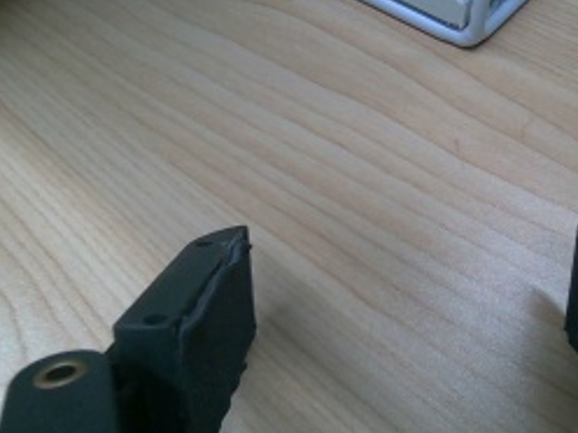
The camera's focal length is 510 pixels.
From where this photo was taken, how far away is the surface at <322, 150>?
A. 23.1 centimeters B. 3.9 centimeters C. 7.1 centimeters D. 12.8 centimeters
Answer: D. 12.8 centimeters
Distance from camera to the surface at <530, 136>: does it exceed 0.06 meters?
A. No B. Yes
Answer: B. Yes
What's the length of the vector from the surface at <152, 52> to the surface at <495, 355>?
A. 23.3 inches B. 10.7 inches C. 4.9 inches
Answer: C. 4.9 inches
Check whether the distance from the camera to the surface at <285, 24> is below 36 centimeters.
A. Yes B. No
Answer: A. Yes
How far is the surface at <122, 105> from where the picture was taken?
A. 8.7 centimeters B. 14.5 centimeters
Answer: B. 14.5 centimeters
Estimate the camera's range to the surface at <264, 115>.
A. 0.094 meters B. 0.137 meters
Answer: B. 0.137 meters
